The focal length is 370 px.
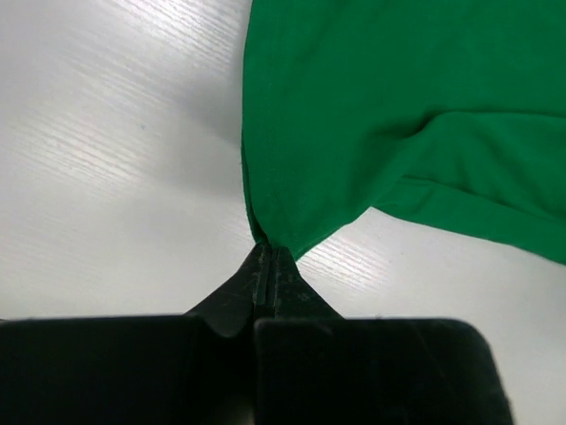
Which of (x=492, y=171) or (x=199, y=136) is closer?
(x=199, y=136)

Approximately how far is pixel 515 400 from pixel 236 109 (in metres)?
0.403

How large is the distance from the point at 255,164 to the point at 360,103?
81 mm

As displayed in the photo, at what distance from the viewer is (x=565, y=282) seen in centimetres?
34.0

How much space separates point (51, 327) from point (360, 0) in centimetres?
24.7

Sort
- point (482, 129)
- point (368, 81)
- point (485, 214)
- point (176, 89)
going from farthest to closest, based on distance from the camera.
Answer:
point (485, 214), point (482, 129), point (368, 81), point (176, 89)

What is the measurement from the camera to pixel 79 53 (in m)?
0.208

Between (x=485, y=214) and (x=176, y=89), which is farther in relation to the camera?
(x=485, y=214)

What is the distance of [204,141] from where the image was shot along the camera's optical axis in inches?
9.36

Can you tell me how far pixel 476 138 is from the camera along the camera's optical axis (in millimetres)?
270

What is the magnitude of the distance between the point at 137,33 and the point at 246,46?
62mm

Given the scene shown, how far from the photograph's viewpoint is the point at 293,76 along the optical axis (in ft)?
0.771

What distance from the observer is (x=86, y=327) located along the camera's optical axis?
0.035 m

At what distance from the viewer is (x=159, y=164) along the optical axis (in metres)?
0.236

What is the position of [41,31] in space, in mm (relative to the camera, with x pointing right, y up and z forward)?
(-130, 97, 202)

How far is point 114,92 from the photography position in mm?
218

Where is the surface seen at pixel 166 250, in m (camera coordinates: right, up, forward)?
(-0.079, -0.026, 0.256)

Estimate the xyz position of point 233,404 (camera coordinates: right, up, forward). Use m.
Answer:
(-0.008, -0.032, 0.062)

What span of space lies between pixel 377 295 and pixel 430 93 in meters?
0.159

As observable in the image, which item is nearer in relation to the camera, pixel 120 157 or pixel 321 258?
pixel 120 157

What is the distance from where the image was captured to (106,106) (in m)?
0.220

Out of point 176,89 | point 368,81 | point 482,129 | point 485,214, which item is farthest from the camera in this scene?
point 485,214

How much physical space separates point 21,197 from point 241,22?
0.554 ft
